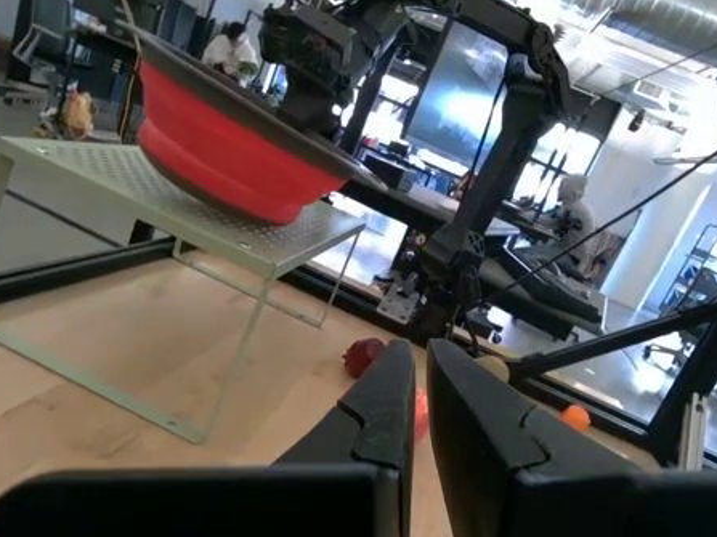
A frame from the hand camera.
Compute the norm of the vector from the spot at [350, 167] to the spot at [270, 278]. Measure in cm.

11.1 cm.

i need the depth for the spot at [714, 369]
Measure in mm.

685 mm.

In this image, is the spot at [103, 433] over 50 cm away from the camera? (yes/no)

No.

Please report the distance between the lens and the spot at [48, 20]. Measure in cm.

361.5 cm.

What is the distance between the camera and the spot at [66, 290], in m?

0.515 m.

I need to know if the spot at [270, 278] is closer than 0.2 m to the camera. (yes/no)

No.

